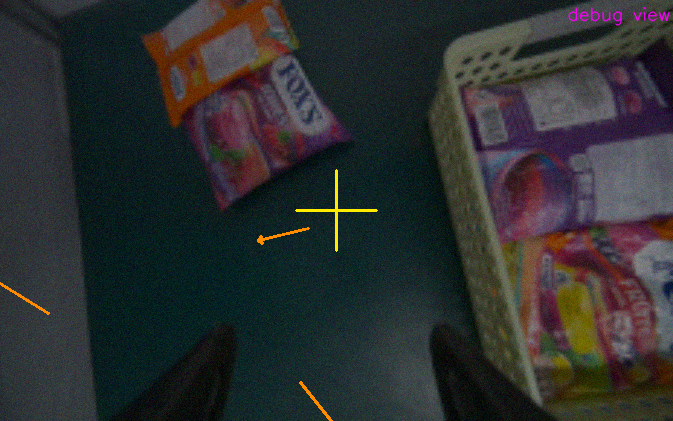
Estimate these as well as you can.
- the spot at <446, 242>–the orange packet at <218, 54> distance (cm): 30.2
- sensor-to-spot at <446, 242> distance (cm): 23.5
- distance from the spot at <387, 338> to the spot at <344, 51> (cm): 29.1
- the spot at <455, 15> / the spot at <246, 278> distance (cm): 35.1
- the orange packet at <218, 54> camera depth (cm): 25.5
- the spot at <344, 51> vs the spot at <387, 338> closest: spot at <387, 338>
